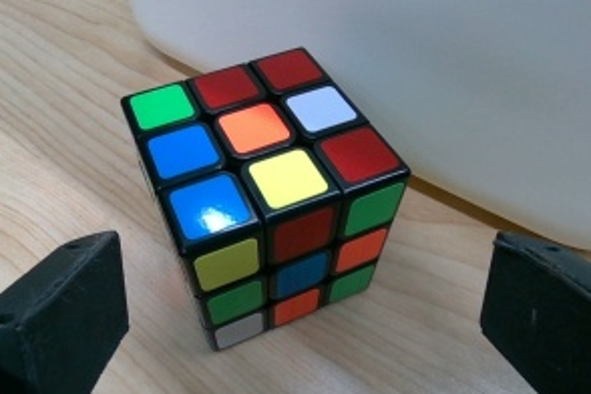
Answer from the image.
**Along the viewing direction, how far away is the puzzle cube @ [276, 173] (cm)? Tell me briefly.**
The puzzle cube @ [276, 173] is at a depth of 9.9 centimeters.

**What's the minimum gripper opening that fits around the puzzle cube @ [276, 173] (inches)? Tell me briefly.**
Edge to edge, the puzzle cube @ [276, 173] spans 2.1 inches.

